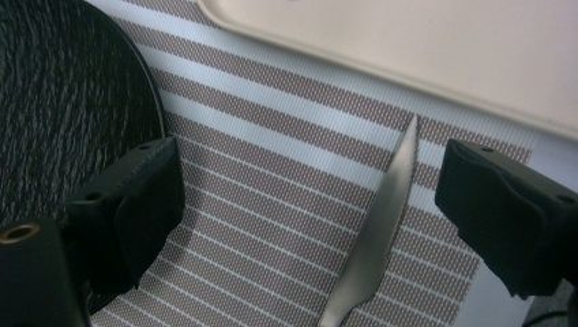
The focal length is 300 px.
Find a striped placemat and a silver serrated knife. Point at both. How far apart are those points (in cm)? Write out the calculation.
Striped placemat: at (288, 124), depth ≈ 16.9 cm
Silver serrated knife: at (356, 286), depth ≈ 16.0 cm
Difference across the image ≈ 9.7 cm
Depth difference = 16.9 - 16.0 = 0.9 cm
Distance = √(difference across the image² + depth difference²) = √(9.7² + 0.9²) = 9.7 cm
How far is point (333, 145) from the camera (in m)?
0.163
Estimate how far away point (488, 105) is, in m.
0.143
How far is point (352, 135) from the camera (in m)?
0.161
